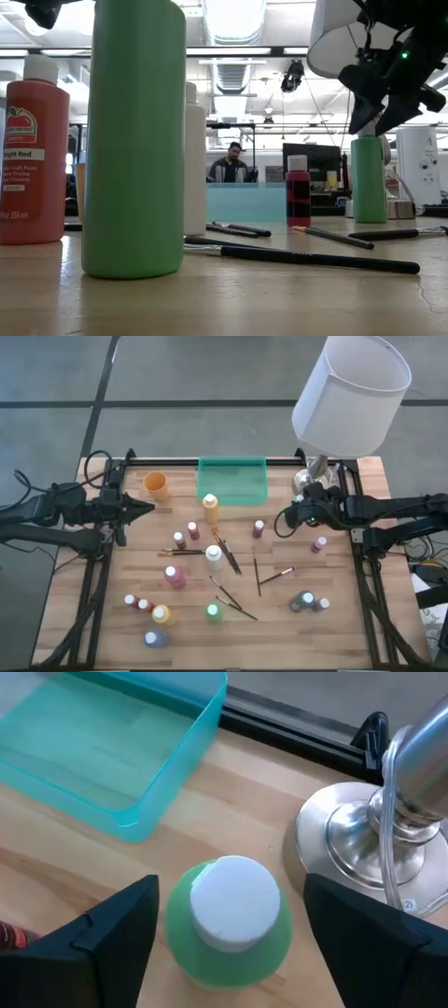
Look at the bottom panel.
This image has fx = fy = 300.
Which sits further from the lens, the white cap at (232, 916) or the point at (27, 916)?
I think the point at (27, 916).
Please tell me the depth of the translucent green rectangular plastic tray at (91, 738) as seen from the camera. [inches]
The translucent green rectangular plastic tray at (91, 738) sits about 12.9in away.
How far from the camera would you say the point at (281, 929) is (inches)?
I'd estimate 4.3in.
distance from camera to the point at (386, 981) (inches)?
About 2.7in from the camera.
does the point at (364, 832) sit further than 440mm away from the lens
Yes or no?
No.
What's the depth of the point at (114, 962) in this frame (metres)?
Around 0.065m.
